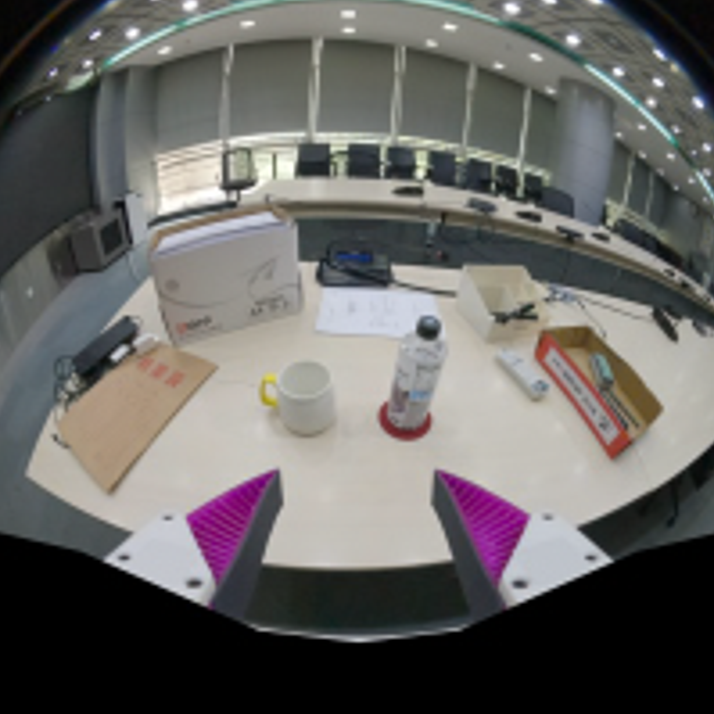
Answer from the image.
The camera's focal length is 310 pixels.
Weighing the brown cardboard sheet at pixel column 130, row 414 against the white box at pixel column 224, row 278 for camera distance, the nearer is the brown cardboard sheet.
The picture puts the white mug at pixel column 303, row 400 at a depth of forty-three centimetres.
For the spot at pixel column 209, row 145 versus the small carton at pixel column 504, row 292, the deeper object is the spot at pixel column 209, row 145.
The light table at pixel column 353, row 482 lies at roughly forty-two centimetres from the camera.
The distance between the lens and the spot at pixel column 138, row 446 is forty-two centimetres.
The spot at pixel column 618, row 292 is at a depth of two hundred sixty-one centimetres.
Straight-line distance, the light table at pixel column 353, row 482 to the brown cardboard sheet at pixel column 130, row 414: forty-three centimetres.
